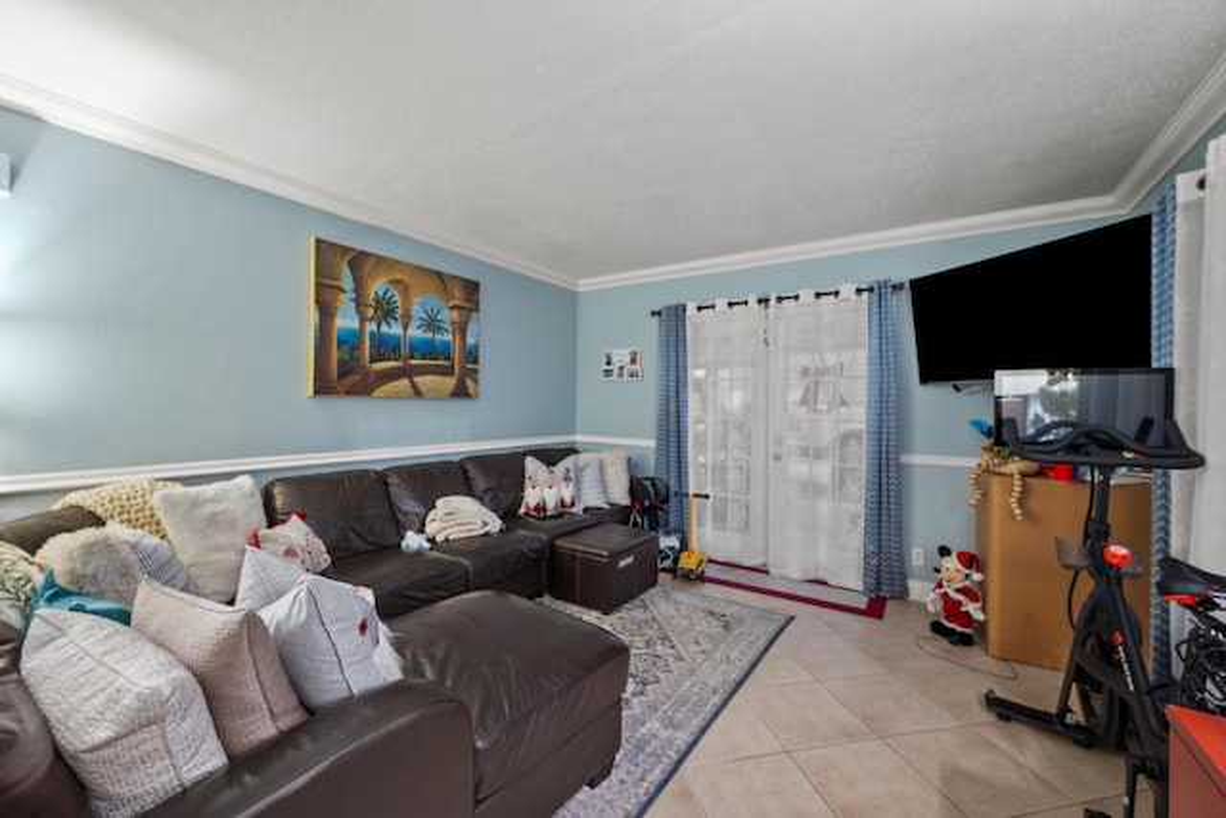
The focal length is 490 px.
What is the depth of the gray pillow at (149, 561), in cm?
159.5
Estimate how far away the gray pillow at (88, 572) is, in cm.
138.5
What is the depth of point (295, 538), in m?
2.330
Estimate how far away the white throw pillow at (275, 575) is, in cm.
136.3
